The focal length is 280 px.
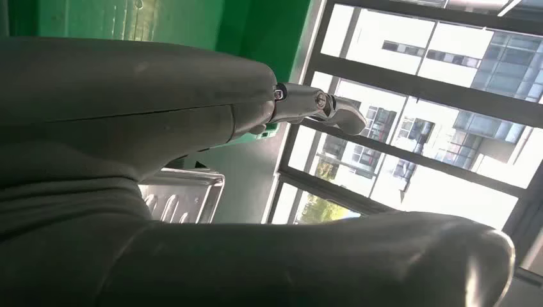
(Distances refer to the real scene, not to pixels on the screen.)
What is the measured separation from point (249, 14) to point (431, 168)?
6.614ft

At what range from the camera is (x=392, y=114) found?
212.7cm

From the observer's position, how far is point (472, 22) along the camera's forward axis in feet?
6.647

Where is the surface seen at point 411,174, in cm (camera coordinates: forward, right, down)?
(210.6, 105.5, 13.9)

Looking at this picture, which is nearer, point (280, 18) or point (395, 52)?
point (280, 18)

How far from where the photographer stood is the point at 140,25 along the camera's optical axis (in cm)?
31.7

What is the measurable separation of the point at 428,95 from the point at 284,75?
75.77 inches

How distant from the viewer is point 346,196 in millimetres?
2233

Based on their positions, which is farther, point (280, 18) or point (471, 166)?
point (471, 166)

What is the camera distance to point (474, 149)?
77.60 inches

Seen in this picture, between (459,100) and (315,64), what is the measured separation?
1094mm

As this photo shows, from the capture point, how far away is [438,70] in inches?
80.98

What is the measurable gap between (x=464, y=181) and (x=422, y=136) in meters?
0.435

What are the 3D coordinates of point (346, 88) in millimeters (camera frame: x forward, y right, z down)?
(2228, 585, -547)

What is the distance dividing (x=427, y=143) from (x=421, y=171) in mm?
217

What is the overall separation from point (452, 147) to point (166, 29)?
2.206 meters

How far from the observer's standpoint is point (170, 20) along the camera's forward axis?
35.4cm

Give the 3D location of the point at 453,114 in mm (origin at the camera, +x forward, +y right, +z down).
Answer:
(2005, 1314, -303)

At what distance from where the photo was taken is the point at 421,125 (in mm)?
2070

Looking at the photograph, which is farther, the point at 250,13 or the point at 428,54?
the point at 428,54

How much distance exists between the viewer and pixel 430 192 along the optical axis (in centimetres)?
206.9
